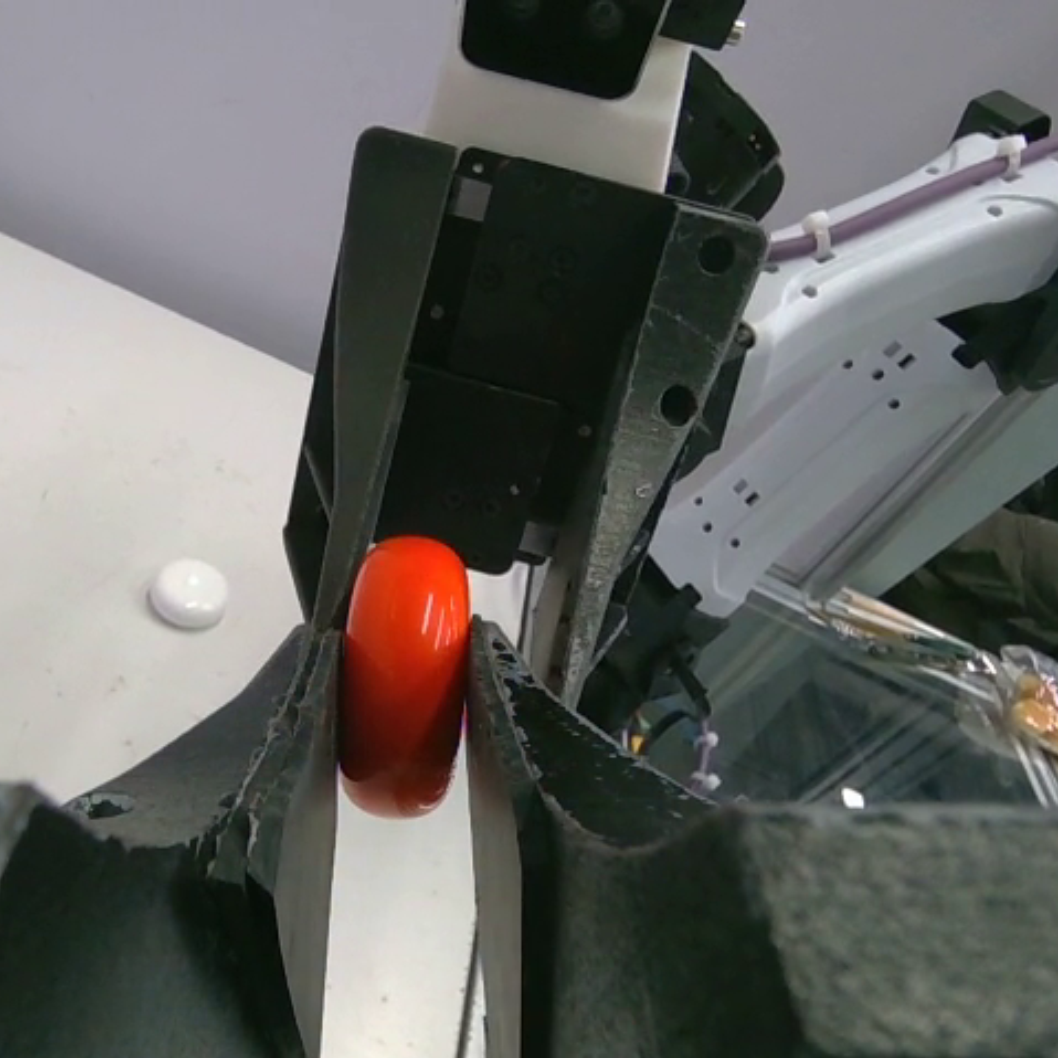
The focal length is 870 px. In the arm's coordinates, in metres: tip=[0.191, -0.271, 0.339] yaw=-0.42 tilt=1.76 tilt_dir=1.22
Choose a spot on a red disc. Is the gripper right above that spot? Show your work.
Red disc: pixel (403, 674)
Going straight down, the gripper lands at: (403, 643)
Error right in the image ≈ -0.003 m
Error up in the image ≈ -0.016 m
Image right, in the arm's axes = (cos(yaw), sin(yaw)) = (cos(-0.42), sin(-0.42)) = (0.913, -0.408)
Image up, in the arm's axes = (-sin(yaw), cos(yaw)) = (0.408, 0.913)
Move = error right × image right + error up × image up = -0.003 × (0.913, -0.408) + (-0.016) × (0.408, 0.913) = (-0.009, -0.013) m
New position = tip + move = (0.191, -0.271) + (-0.009, -0.013) = (0.182, -0.284) m
Distance to move = √((-0.009)² + (-0.013)²) = 0.016 m
Lined up (within 0.02 m)? 0.016 < 0.02, so yes
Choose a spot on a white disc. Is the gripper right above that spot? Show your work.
White disc: pixel (191, 593)
Going straight down, the gripper lands at: (403, 643)
Error right in the image ≈ -0.039 m
Error up in the image ≈ 0.294 m
Image right, in the arm's axes = (cos(yaw), sin(yaw)) = (cos(-0.42), sin(-0.42)) = (0.913, -0.408)
Image up, in the arm's axes = (-sin(yaw), cos(yaw)) = (0.408, 0.913)
Move = error right × image right + error up × image up = -0.039 × (0.913, -0.408) + 0.294 × (0.408, 0.913) = (0.084, 0.284) m
New position = tip + move = (0.191, -0.271) + (0.084, 0.284) = (0.275, 0.013) m
Distance to move = √(0.084² + 0.284²) = 0.296 m
Lined up (within 0.02 m)? 0.296 ≥ 0.02, so no
